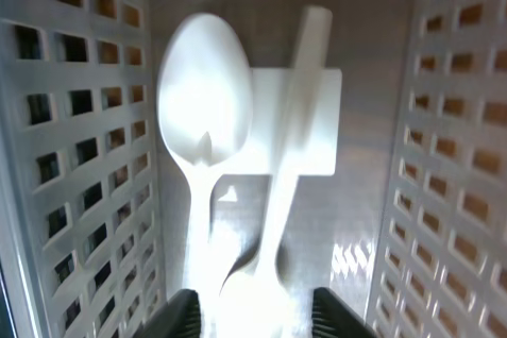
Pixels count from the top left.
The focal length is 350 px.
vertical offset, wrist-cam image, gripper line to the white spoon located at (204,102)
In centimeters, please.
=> Up 4.6 centimeters.
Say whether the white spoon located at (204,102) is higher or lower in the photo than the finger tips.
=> Higher.
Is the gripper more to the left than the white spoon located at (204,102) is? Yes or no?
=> No.
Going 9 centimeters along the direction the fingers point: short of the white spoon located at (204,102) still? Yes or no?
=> No.
